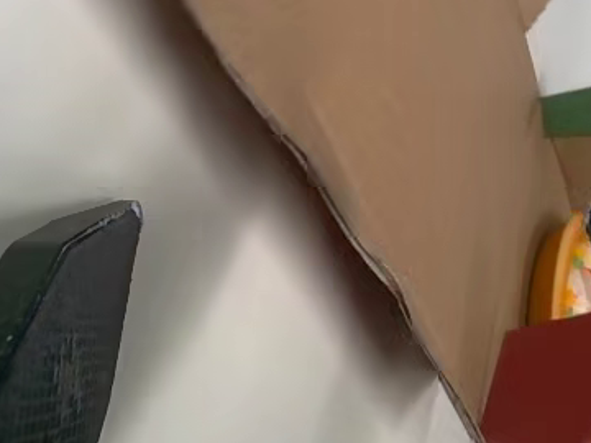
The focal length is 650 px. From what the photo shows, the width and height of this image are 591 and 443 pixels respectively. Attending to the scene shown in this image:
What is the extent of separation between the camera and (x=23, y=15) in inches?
3.49

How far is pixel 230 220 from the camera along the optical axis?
123 mm

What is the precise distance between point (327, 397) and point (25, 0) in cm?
10.5

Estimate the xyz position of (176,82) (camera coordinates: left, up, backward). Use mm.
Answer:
(20, 24, -110)

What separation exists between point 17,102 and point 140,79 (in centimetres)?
2.1

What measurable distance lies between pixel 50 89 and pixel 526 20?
0.965ft

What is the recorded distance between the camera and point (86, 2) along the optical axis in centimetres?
9.5

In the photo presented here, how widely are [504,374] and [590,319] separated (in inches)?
1.44

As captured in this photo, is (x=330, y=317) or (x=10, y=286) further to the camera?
(x=330, y=317)

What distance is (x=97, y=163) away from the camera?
0.099m

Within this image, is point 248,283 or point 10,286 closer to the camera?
point 10,286

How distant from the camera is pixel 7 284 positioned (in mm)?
70

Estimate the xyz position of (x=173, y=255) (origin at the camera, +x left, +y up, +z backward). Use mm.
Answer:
(20, -5, -111)

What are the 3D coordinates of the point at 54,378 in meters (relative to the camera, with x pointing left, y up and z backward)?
(0.025, -0.016, -0.070)

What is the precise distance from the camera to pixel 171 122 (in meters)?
0.110

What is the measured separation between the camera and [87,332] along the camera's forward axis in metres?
0.079

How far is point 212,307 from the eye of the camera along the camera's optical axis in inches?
4.70

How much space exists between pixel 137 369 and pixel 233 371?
24mm

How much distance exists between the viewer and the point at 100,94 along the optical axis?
0.099 meters

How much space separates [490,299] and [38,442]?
20.6cm
